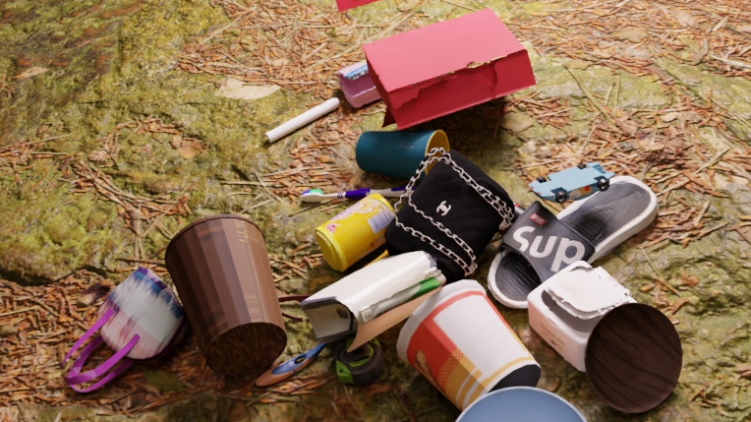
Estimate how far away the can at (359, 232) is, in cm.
120.7
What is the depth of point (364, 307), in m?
1.014
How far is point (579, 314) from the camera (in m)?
0.986
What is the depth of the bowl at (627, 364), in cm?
98.6
